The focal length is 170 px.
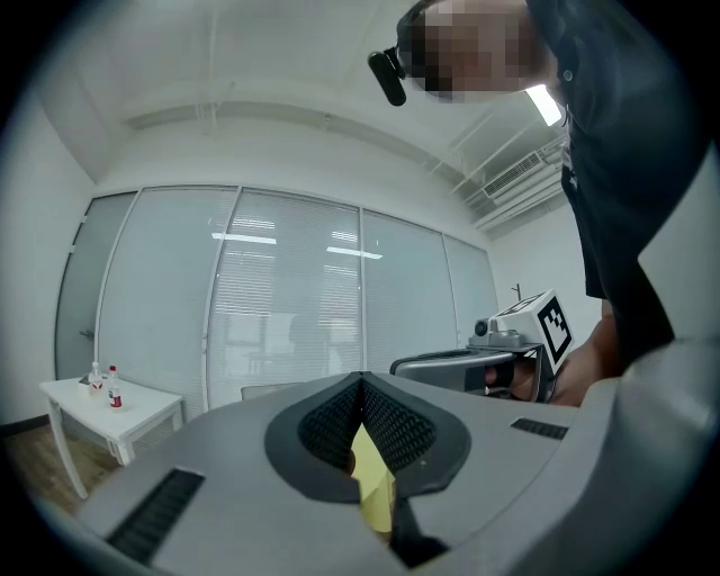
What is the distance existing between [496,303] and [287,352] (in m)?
2.758

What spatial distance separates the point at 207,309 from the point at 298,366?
70.9 centimetres

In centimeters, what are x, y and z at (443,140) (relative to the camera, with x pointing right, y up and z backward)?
(106.8, 189.0, -160.8)

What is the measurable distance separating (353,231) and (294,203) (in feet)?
1.901

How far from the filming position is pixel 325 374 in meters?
1.104

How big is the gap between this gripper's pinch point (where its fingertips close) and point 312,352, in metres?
1.120

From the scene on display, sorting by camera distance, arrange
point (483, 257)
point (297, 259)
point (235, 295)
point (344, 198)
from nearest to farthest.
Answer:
point (235, 295)
point (297, 259)
point (344, 198)
point (483, 257)

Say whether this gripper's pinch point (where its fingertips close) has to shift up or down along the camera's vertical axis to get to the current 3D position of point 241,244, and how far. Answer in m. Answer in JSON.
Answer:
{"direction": "up", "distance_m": 0.376}

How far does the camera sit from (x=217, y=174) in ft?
3.519

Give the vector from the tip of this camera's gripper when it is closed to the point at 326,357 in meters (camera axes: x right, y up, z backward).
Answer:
(-0.239, -0.431, -1.027)

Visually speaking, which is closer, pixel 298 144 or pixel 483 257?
pixel 298 144

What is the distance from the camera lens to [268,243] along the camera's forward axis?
115.9 centimetres

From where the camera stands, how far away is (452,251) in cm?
195.1

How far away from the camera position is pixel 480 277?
6.850 ft

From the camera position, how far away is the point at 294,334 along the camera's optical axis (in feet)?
3.578

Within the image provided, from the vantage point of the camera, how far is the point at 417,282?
5.244 ft

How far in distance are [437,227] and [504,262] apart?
1.360 meters

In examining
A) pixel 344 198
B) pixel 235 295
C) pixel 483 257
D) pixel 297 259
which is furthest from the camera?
pixel 483 257

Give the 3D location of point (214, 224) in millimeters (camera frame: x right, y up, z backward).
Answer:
(-1100, 488, -1008)

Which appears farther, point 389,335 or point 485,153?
point 485,153

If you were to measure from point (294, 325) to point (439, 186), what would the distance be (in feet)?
9.087

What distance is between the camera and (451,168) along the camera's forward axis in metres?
2.101

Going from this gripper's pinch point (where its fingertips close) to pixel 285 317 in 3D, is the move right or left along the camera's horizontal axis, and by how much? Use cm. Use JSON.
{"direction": "left", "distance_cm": 51.5}

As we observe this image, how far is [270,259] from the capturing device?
1.141 metres

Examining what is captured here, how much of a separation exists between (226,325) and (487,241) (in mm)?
3586

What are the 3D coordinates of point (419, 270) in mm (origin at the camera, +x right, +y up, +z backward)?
(598, 183, -1645)

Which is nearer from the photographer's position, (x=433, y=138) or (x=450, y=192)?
(x=433, y=138)
